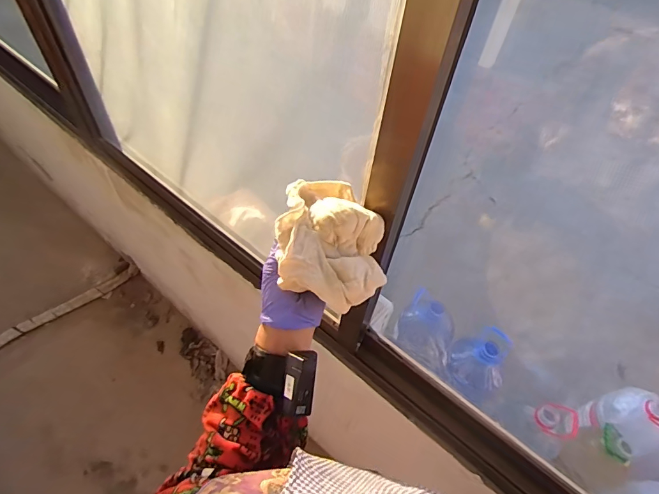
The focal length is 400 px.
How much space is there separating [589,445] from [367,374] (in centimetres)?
111.8

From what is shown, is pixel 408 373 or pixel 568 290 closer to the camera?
pixel 408 373

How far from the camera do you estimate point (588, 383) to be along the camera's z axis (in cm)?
183.5

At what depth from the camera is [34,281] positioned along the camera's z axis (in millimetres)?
1559

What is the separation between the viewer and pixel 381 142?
442mm

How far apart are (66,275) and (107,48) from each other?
1.174 metres

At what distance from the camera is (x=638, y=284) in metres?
2.301

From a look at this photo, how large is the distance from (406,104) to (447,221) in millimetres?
2320

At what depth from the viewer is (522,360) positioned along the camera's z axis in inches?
79.00

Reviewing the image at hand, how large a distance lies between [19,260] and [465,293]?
7.775 feet

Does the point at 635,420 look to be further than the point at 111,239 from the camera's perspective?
No

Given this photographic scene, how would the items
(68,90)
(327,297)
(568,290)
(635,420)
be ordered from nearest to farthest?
(327,297), (68,90), (635,420), (568,290)

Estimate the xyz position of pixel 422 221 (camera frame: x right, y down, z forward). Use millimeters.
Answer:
(603, -168, 2619)

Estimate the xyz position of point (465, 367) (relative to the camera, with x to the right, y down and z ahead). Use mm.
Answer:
(501, 447, 1494)

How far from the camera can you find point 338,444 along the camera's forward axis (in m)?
1.097

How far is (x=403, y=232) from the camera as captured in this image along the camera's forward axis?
2.602m

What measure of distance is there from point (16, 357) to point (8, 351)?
0.207 feet

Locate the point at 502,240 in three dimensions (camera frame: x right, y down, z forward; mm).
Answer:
(1130, -40, 2631)

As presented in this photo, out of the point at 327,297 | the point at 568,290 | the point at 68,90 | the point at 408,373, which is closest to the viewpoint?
the point at 327,297

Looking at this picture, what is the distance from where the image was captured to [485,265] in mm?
2674

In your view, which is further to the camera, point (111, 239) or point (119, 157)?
point (111, 239)

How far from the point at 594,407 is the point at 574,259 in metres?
1.143

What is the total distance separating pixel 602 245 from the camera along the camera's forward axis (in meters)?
2.412
